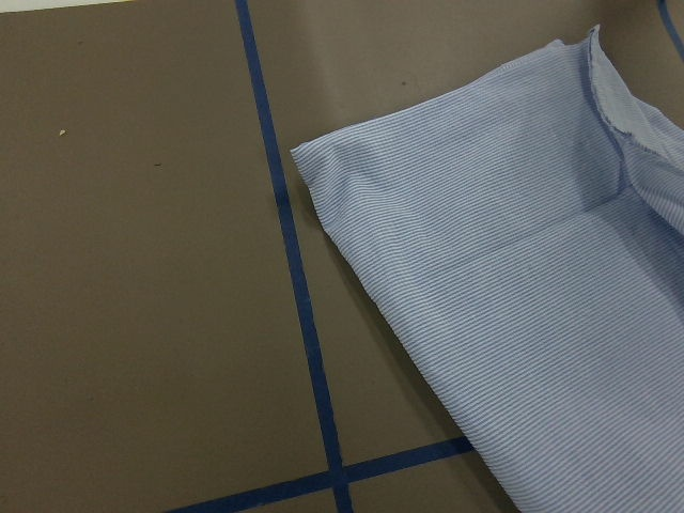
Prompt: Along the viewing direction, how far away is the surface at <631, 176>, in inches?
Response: Roughly 16.0 in.

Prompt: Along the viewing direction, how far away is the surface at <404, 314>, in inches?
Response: Roughly 13.7 in.

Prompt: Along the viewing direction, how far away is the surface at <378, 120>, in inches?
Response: Roughly 15.5 in.

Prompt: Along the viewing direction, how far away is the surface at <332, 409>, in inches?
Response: Roughly 12.7 in.

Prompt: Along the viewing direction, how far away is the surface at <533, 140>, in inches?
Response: Roughly 16.2 in.

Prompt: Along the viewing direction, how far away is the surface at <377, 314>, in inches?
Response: Roughly 13.7 in.

